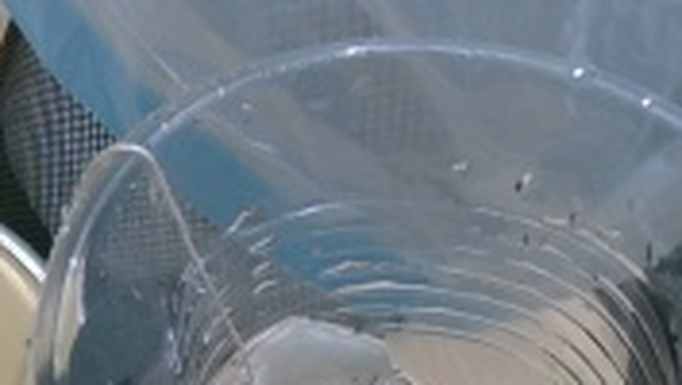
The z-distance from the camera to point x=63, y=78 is 21.7 cm.
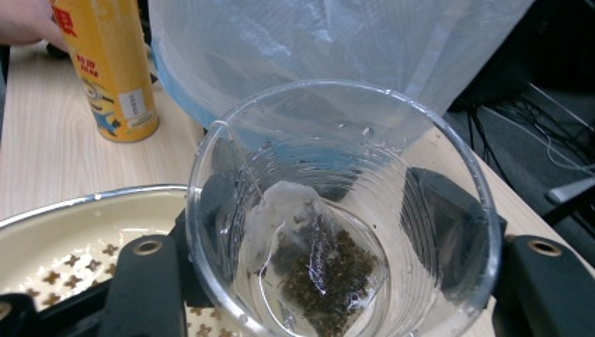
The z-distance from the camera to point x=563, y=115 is 201.7 cm.
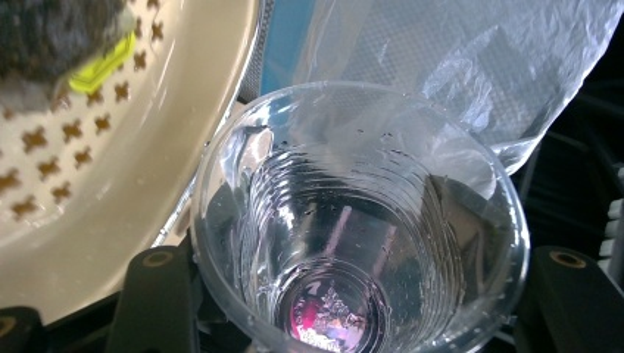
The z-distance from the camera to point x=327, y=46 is 17.7 cm.
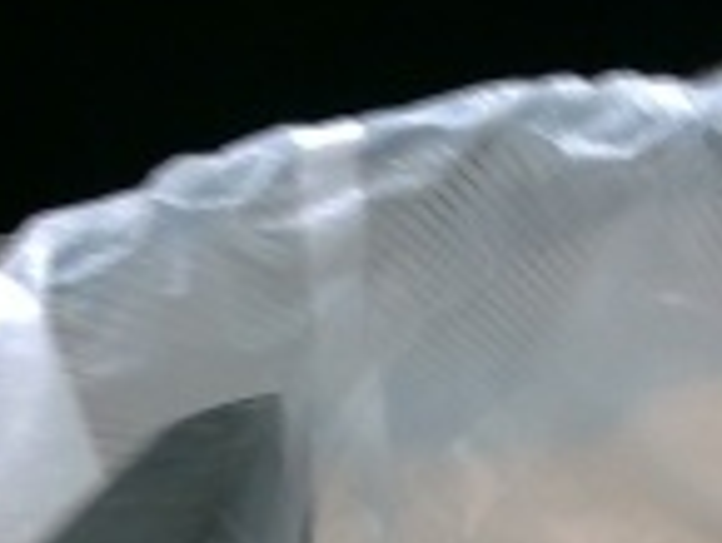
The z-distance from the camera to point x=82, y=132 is 119.3 cm.
